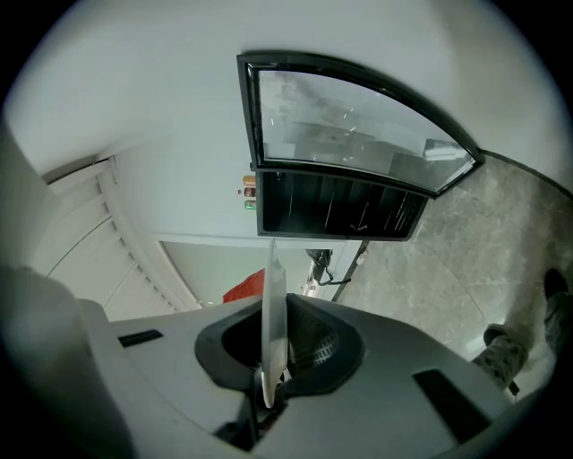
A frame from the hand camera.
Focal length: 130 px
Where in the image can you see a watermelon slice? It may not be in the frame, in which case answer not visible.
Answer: not visible
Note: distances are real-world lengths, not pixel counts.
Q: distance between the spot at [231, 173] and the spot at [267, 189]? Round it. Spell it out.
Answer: Forty centimetres
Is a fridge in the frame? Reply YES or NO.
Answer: YES
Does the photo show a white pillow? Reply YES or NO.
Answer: NO
